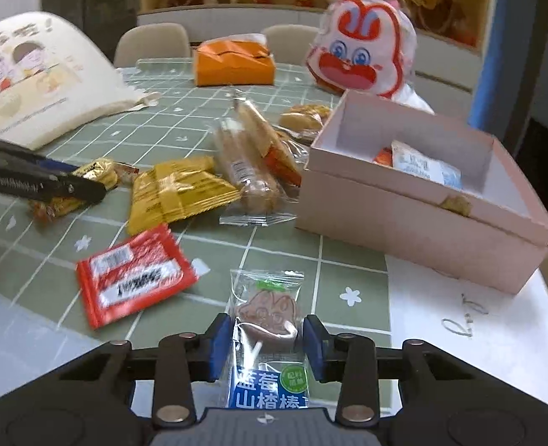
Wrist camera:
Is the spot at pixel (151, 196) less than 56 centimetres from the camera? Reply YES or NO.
YES
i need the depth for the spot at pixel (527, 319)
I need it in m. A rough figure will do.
Approximately 0.18 metres
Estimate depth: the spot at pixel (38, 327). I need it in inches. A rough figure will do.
Approximately 6 inches
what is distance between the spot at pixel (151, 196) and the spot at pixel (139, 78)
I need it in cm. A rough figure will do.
Approximately 55 centimetres
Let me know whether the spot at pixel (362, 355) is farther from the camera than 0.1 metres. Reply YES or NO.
NO
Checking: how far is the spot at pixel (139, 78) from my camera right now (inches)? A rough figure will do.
Approximately 24 inches
